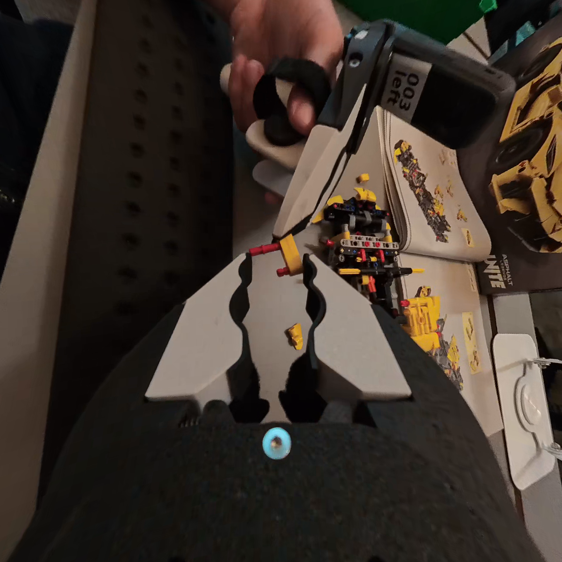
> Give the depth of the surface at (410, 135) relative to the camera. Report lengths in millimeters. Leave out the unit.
371
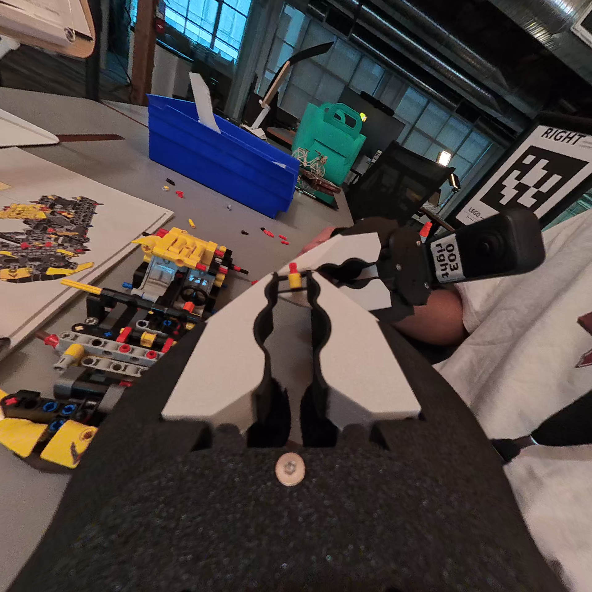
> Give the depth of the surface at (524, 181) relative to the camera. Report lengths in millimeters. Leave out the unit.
613
